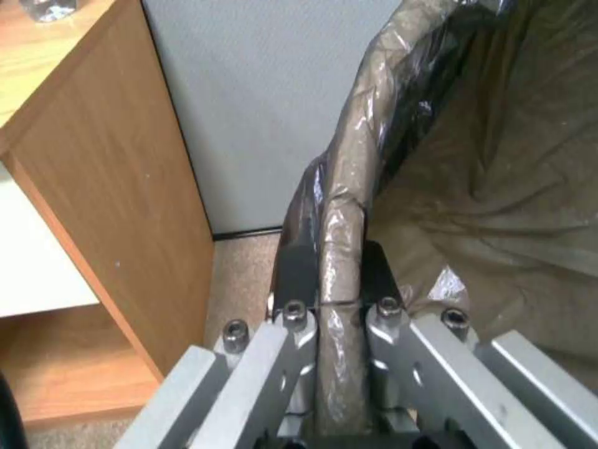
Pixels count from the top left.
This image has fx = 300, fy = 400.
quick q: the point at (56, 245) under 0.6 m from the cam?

yes

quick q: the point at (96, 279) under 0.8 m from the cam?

yes

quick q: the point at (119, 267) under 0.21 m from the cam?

no

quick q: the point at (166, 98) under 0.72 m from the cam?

yes

